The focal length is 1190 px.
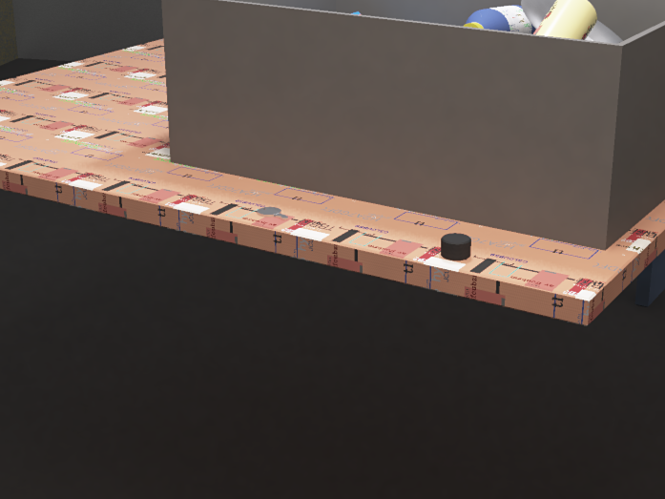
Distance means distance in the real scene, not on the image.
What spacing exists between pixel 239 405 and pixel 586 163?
4.111 ft

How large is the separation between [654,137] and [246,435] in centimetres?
114.6

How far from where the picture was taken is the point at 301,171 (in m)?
1.455

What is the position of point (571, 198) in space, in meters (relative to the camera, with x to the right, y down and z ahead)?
(0.256, -0.054, 1.268)

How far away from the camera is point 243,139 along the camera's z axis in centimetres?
148.9

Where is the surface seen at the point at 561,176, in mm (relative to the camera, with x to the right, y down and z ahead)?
(244, -77, 1266)

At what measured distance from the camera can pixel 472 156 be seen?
4.324ft

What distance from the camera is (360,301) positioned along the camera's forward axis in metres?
2.810

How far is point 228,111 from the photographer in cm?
148.8

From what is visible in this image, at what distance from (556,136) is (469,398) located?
46.74 inches

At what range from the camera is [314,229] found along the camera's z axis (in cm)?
133.0

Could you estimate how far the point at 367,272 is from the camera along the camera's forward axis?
128.0 cm

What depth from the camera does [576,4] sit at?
4.427 ft

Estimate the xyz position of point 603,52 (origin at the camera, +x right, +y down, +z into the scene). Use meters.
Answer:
(0.274, -0.199, 1.198)

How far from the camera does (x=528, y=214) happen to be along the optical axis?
130.2 cm

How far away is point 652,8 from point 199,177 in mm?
630
